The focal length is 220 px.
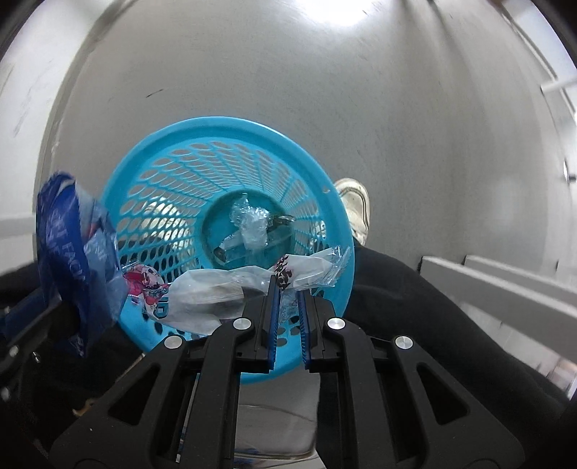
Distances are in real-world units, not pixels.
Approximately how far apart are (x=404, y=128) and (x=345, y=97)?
0.491ft

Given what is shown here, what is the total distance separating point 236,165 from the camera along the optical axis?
0.902ft

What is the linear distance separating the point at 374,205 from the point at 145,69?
689 millimetres

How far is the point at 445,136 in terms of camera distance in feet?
1.358

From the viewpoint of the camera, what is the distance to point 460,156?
41.7 centimetres

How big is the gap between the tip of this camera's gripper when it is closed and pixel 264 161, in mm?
142

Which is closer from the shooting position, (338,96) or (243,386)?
(338,96)

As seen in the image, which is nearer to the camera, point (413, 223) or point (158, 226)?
point (158, 226)

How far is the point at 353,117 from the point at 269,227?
0.289 metres

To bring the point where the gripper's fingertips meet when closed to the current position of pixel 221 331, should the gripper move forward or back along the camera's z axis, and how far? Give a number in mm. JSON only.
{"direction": "back", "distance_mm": 55}

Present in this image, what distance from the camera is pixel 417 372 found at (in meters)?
0.050

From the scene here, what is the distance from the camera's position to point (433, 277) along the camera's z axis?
395 millimetres

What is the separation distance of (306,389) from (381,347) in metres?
0.538

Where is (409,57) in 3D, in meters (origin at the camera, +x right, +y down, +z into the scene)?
(0.333, -0.465, 0.396)

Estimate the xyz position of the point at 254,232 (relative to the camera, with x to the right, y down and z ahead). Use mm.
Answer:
(-58, 6, 388)

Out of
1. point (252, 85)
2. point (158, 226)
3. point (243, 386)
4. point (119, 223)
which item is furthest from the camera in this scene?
point (243, 386)

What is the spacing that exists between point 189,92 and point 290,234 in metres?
0.399

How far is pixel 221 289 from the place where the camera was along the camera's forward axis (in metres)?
0.132

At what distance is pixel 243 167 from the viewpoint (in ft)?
0.923

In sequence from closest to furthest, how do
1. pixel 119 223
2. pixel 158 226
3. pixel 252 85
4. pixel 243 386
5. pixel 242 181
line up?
pixel 119 223 → pixel 158 226 → pixel 242 181 → pixel 252 85 → pixel 243 386

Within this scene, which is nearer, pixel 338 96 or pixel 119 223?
pixel 119 223

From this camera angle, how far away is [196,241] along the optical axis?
0.403 metres

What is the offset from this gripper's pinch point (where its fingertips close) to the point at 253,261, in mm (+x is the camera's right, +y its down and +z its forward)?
(-65, 25, 284)

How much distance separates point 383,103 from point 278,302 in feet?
1.634

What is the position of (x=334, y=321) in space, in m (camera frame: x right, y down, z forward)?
(0.019, 0.036, 0.080)

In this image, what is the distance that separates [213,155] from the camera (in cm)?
23.4

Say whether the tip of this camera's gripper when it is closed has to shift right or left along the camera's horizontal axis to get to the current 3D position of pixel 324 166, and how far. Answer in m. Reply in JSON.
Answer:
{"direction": "right", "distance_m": 0.073}
